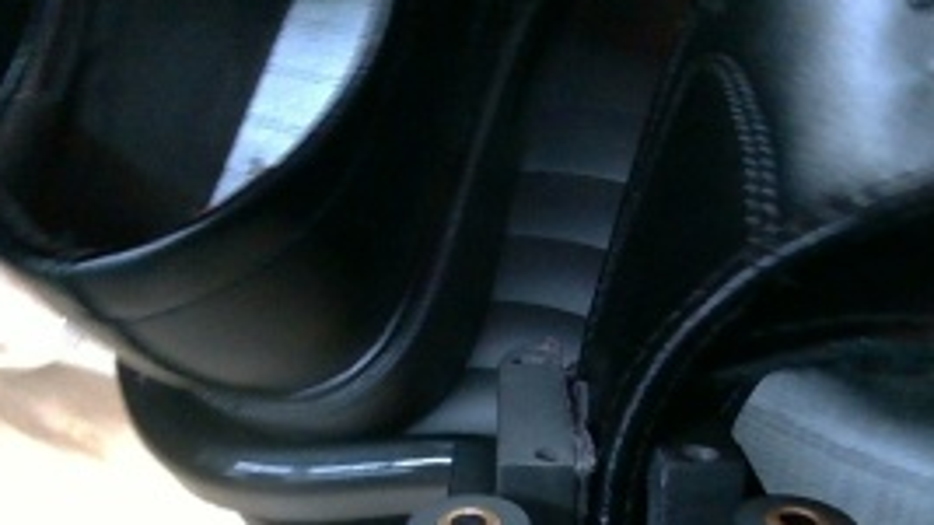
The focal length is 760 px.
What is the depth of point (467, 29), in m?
0.177
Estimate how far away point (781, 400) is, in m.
0.139
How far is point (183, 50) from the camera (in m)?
0.179
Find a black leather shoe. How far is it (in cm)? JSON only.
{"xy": [246, 141], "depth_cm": 19.6}
